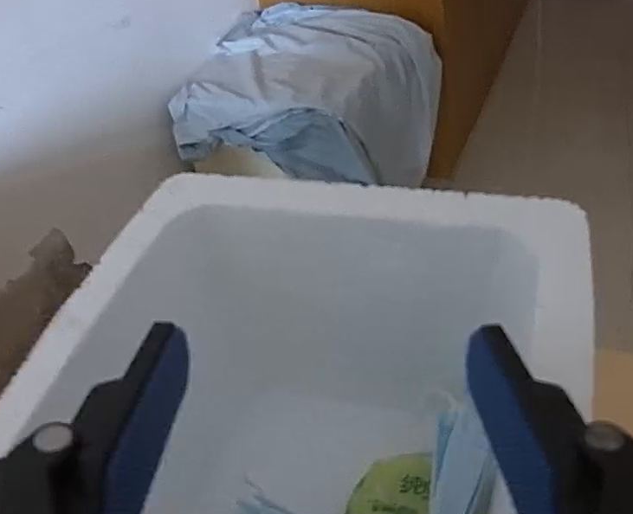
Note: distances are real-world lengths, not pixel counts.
A straight line from point (x=182, y=312) to point (x=235, y=381) would be 6.8 centimetres long.
The actual distance between point (x=600, y=377) and point (x=148, y=30) is close to 120.5 centimetres.
Along the camera's viewing axis, point (x=148, y=30) is 114.6 centimetres out.
Point (x=182, y=312) lies at roughly 21.3 centimetres from the camera.
From point (x=235, y=417) to point (x=89, y=173) it is 99.8 centimetres.
Point (x=89, y=173) sits 111.4 centimetres from the camera.
Relative to the camera, point (x=207, y=388) sits at a depth of 24.7 centimetres.
